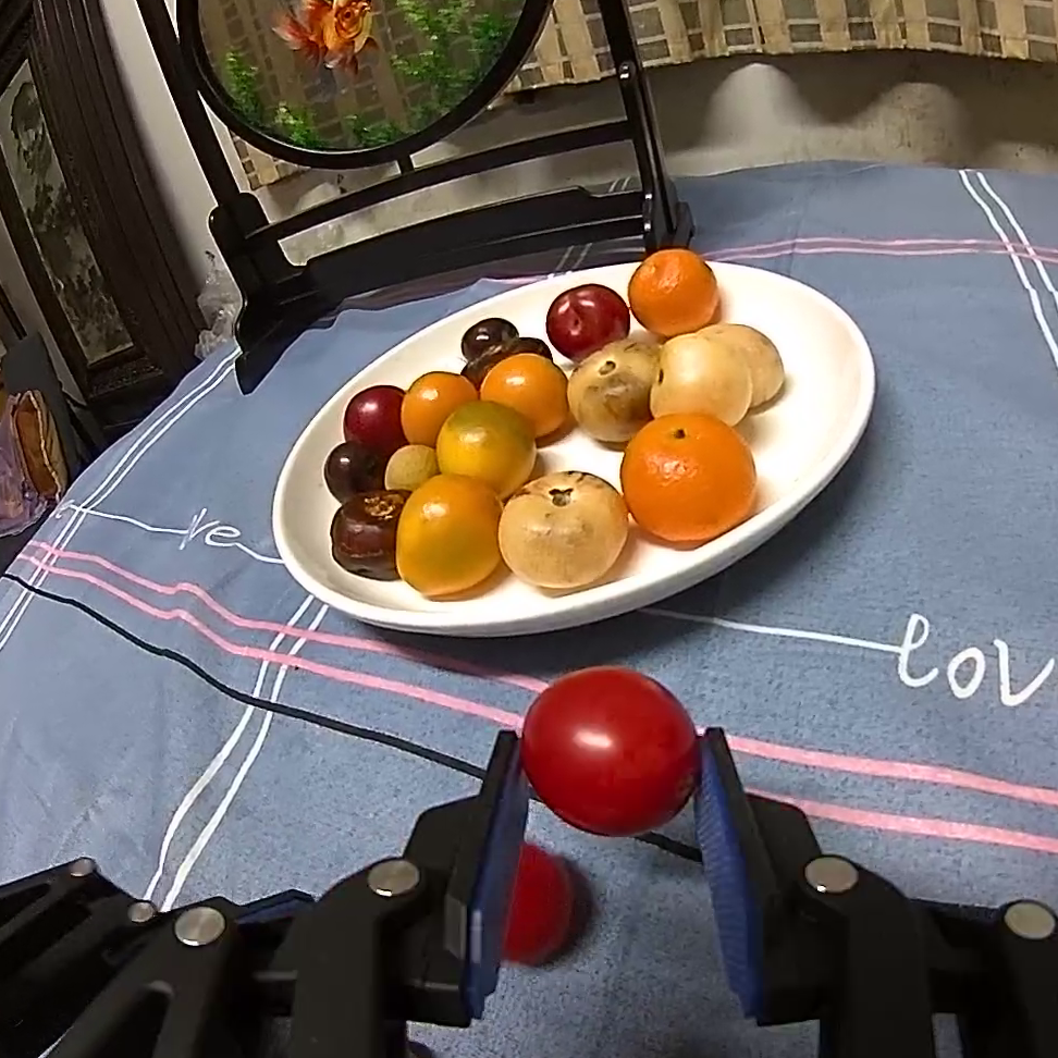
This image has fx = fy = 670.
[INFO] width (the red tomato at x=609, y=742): 3.0 cm
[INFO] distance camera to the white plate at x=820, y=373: 25.3 cm
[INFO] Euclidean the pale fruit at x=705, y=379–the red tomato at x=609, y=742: 15.4 cm
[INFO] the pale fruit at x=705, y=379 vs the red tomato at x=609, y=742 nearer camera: the red tomato
